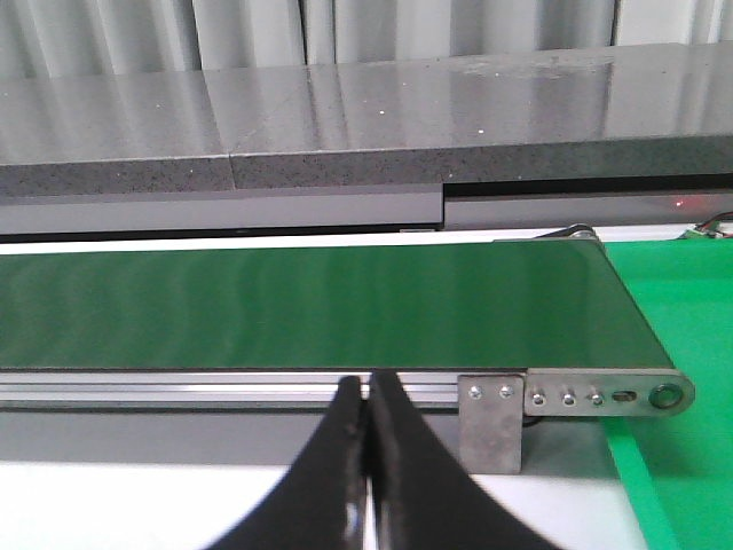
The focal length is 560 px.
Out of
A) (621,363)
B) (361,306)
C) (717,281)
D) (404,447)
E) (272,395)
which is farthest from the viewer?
(717,281)

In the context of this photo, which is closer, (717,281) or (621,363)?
(621,363)

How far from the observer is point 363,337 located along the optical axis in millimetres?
328

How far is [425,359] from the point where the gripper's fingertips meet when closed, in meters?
0.192

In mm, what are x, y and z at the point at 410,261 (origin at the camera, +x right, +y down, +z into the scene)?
(34, 0, 404)

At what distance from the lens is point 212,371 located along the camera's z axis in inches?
12.23

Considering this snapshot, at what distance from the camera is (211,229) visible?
0.641 meters

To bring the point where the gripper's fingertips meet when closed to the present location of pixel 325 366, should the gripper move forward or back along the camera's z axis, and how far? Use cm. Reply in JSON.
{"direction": "forward", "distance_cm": 19.0}

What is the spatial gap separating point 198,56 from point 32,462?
1046mm

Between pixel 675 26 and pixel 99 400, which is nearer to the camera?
pixel 99 400

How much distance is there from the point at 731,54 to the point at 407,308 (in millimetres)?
886

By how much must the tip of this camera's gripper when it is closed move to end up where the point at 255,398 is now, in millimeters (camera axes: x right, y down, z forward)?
(-62, 44, 198)

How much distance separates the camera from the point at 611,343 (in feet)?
1.006

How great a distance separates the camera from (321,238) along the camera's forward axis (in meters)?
0.616

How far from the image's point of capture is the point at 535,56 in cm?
102.9

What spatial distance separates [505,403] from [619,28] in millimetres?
1026

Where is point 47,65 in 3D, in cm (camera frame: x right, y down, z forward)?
(-68.4, -42.5, 123.5)

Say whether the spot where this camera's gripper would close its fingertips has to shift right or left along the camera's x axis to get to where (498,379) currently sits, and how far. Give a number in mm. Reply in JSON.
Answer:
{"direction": "right", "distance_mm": 67}

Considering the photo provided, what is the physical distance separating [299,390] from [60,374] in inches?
5.34

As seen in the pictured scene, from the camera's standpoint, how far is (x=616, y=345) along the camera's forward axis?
11.98 inches

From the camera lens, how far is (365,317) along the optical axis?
1.131ft

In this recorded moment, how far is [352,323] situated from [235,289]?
0.095 metres

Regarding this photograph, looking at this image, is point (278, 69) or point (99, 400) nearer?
point (99, 400)

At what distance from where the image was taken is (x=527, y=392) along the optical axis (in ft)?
0.962

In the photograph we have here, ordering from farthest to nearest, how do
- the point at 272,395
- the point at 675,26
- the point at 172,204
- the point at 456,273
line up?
the point at 675,26 → the point at 172,204 → the point at 456,273 → the point at 272,395

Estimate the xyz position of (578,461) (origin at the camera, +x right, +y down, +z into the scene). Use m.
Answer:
(0.124, 0.115, 0.327)

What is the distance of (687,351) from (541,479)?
16.6 cm
